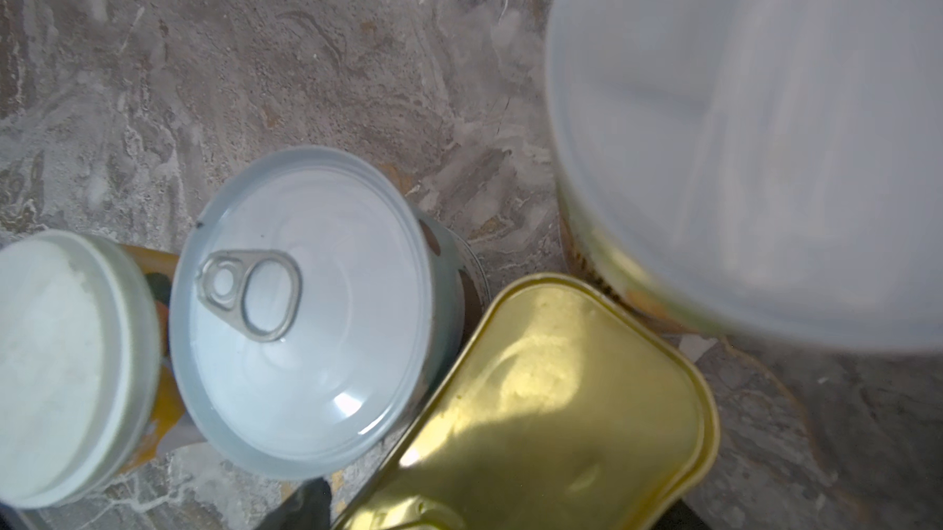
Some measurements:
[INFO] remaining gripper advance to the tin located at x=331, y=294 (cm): 1.4
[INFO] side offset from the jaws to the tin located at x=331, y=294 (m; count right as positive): -0.034
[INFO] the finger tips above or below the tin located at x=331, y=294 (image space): below
